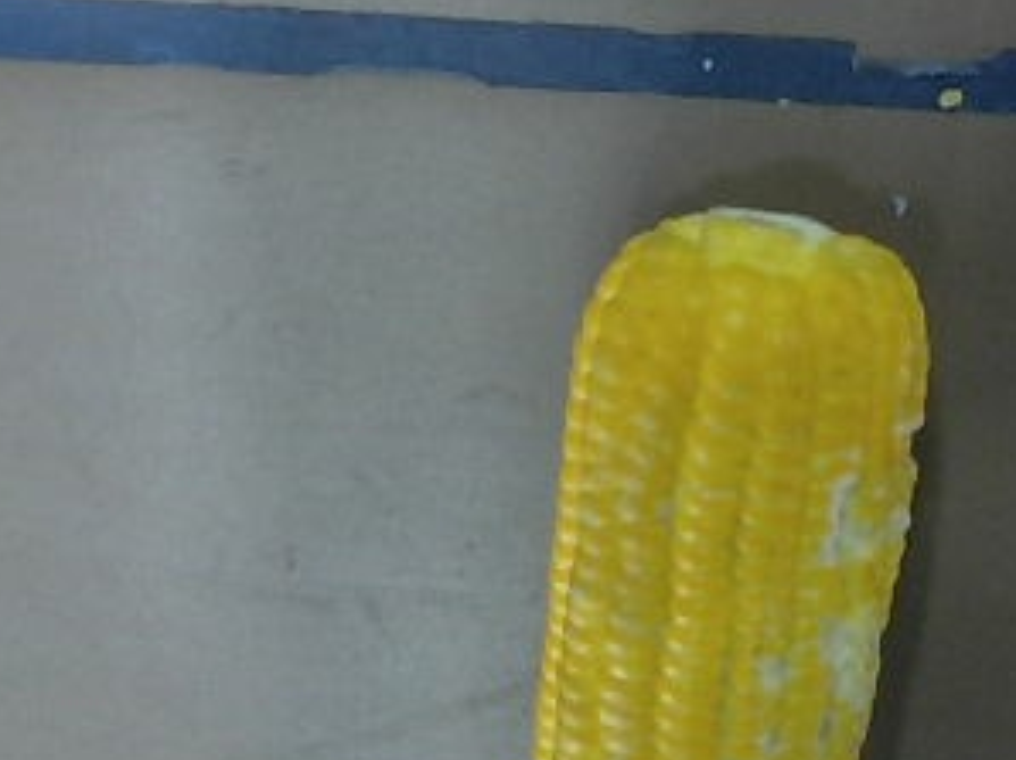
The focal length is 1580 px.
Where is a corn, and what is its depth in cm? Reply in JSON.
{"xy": [751, 359], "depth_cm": 22.0}
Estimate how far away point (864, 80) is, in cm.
24.7
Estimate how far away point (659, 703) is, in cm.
23.0
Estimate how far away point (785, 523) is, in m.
0.22
